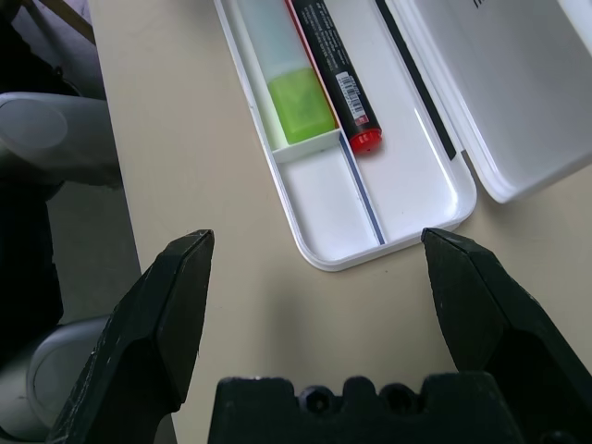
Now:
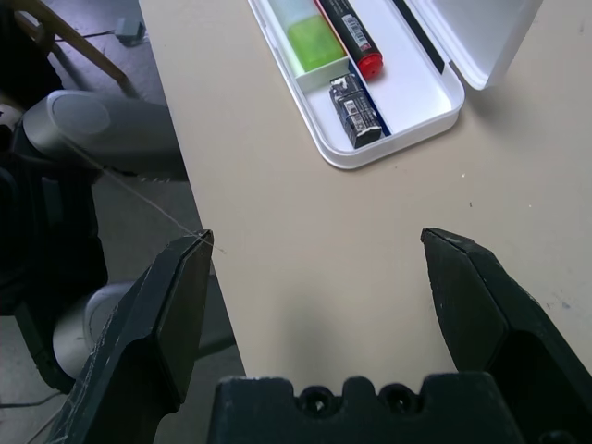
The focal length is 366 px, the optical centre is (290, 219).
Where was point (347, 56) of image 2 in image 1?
[338, 129]
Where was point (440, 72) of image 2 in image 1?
[449, 157]
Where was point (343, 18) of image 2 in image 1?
[338, 76]
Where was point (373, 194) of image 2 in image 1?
[356, 308]
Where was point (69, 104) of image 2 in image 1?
[18, 113]
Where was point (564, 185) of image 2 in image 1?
[580, 317]
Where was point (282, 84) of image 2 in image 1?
[258, 150]
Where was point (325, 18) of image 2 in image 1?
[315, 73]
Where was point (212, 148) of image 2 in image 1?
[169, 227]
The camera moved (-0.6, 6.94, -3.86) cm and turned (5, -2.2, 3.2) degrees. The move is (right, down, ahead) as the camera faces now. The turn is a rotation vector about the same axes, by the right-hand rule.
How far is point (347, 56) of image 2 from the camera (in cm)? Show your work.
Match in image 1: (338, 129)
Lens distortion: small
Without the rotation = (338, 129) rotated by (-5, 2.2, -3.2) degrees = (347, 159)
Parallax in y = 159 - 56 = 103 px
Pixels from centre = 159 - 219 = -60 px
Depth = (focal length * move down - pixels from centre * move ahead) / parallax = (366 * 6.94 - (-60) * (-3.86)) / 103 = (2540.04 - 231.6) / 103 = 2308.44 / 103 = 22.4 cm
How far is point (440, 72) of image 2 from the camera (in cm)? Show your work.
Match in image 1: (449, 157)
Lens distortion: small
Without the rotation = (449, 157) rotated by (-5, 2.2, -3.2) degrees = (461, 179)
Parallax in y = 179 - 72 = 107 px
Pixels from centre = 179 - 219 = -40 px
Depth = (focal length * move down - pixels from centre * move ahead) / parallax = (366 * 6.94 - (-40) * (-3.86)) / 107 = (2540.04 - 154.4) / 107 = 2385.64 / 107 = 22.3 cm
